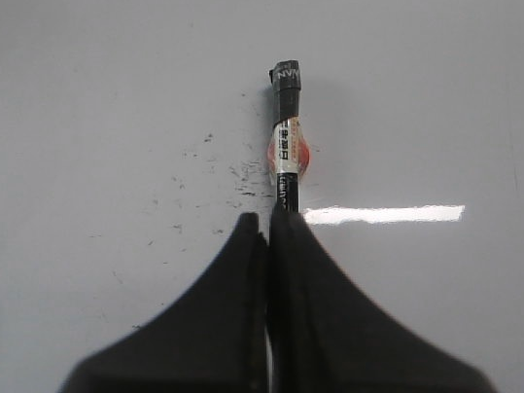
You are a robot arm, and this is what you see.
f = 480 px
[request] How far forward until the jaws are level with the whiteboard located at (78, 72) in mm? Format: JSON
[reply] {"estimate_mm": 264}
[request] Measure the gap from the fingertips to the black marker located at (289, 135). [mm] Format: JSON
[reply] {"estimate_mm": 214}
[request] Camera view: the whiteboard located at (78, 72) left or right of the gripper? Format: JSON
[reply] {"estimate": "left"}
